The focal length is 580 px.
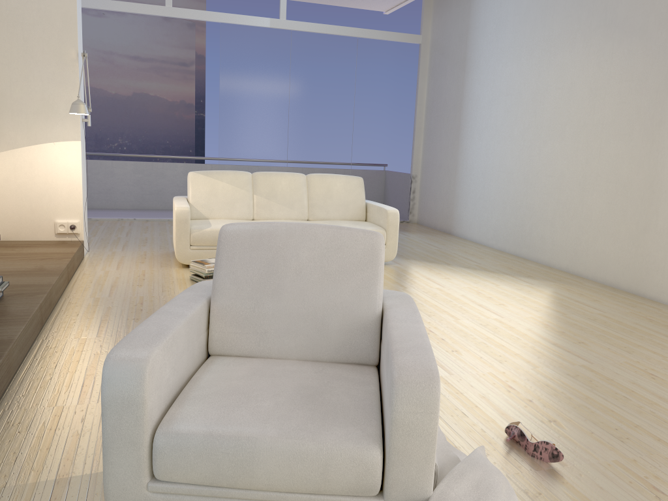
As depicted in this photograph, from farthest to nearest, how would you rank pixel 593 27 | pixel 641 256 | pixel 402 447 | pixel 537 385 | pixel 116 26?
pixel 116 26
pixel 593 27
pixel 641 256
pixel 537 385
pixel 402 447

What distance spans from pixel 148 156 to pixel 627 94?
672cm

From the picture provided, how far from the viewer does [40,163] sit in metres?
5.24

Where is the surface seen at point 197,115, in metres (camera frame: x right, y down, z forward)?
(-3.62, -3.61, 15.41)

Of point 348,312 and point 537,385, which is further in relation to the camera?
point 537,385

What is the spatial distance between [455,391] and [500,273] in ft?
10.1

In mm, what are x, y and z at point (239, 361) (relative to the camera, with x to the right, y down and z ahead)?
(-334, 394, 2047)

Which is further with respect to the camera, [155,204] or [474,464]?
[155,204]

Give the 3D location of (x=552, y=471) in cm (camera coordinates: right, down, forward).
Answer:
(81, 82, 215)

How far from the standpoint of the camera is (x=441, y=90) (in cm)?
844

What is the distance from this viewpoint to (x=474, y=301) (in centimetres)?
457

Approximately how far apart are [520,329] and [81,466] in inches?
112

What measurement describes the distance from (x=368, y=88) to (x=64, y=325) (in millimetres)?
6294

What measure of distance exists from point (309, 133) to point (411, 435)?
7.38 metres

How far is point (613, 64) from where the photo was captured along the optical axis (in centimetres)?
528

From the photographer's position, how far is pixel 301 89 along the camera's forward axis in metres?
8.40

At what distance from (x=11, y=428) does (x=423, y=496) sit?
5.48ft

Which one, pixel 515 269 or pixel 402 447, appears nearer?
pixel 402 447

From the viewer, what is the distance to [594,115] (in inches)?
217

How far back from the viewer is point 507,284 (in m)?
5.23

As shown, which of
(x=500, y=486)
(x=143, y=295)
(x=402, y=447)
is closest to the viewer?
(x=402, y=447)

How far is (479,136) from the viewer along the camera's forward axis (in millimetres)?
7469

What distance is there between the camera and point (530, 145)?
6462 mm
